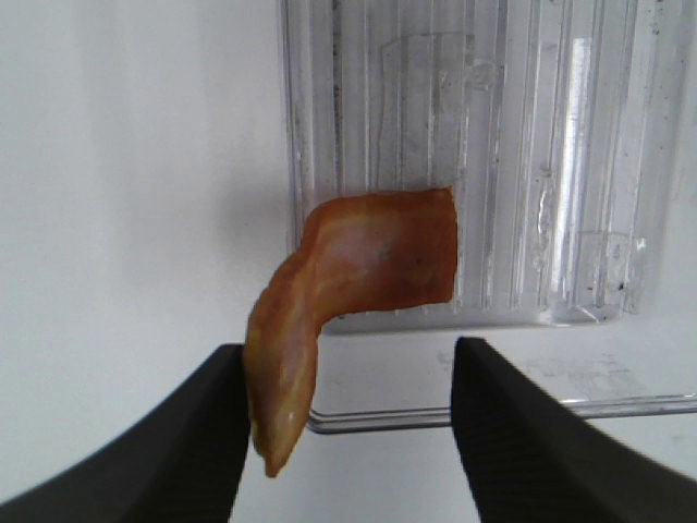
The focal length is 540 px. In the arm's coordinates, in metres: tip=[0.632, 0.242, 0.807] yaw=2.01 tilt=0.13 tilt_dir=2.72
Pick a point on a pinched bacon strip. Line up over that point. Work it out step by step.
Pinched bacon strip: pixel (376, 251)
Where the gripper would land: (325, 278)
Offset right in the image ≈ 0.019 m
Offset up in the image ≈ 0.008 m
Image right, in the arm's axes = (cos(yaw), sin(yaw)) = (cos(2.01), sin(2.01)) = (-0.425, 0.905)
Image up, in the arm's axes = (-sin(yaw), cos(yaw)) = (-0.905, -0.425)
Move = offset right × image right + offset up × image up = 0.019 × (-0.425, 0.905) + 0.008 × (-0.905, -0.425) = (-0.015, 0.014) m
Goal = tip + move = (0.632, 0.242) + (-0.015, 0.014) = (0.617, 0.256) m
Length of the move = √((-0.015)² + 0.014²) = 0.021 m
Lined up already (within 0.02 m)? 0.021 ≥ 0.02, so no
